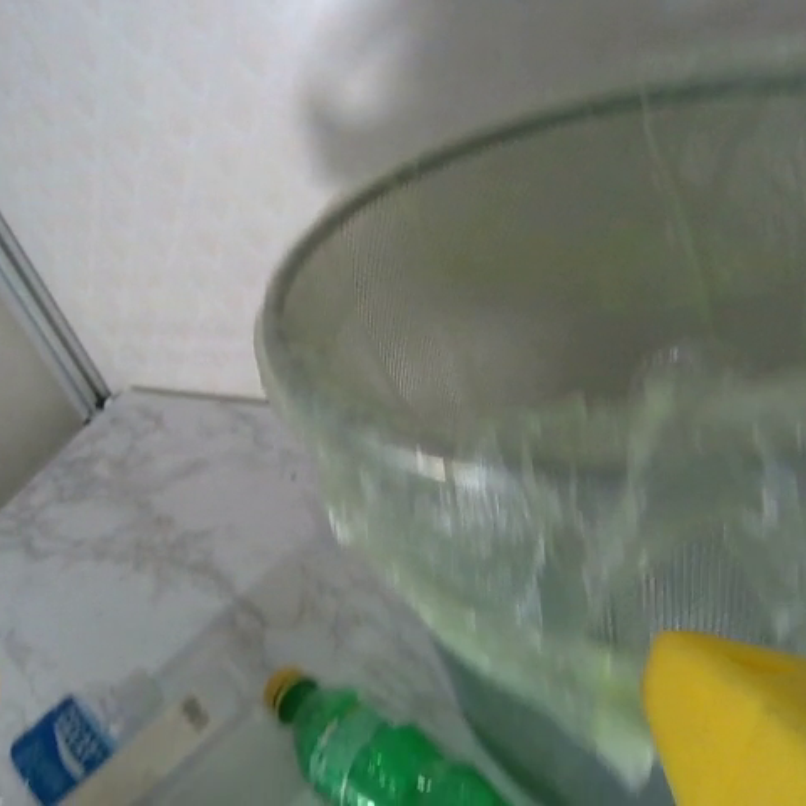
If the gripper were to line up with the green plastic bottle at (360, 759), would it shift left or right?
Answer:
right
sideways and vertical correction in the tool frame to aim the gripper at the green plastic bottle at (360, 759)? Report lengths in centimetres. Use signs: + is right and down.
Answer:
[2.1, 23.0]
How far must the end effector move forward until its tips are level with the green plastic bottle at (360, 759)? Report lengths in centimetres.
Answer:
16.0
